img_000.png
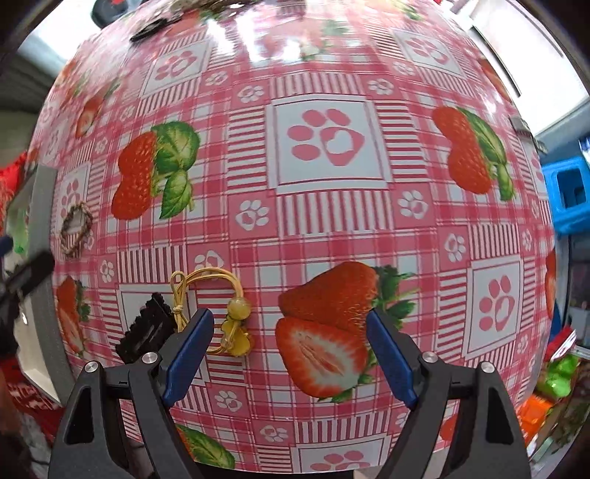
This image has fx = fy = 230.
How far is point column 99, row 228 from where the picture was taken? 142 mm.
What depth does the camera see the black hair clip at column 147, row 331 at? 131 mm.
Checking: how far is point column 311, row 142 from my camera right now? 130 mm.
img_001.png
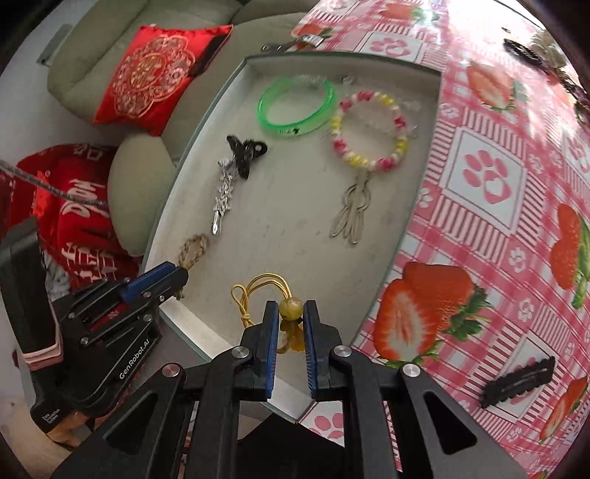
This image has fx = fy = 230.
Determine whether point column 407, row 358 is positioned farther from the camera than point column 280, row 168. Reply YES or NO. NO.
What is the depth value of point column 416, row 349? 134 mm.
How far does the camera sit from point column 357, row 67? 149 mm.
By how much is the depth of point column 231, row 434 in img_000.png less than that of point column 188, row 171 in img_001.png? 86 mm.
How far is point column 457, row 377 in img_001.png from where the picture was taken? 116 mm.
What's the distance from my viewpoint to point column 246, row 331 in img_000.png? 126 mm.
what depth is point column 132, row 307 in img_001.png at 129 mm.
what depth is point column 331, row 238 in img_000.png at 126 mm.
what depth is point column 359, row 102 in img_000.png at 129 mm.
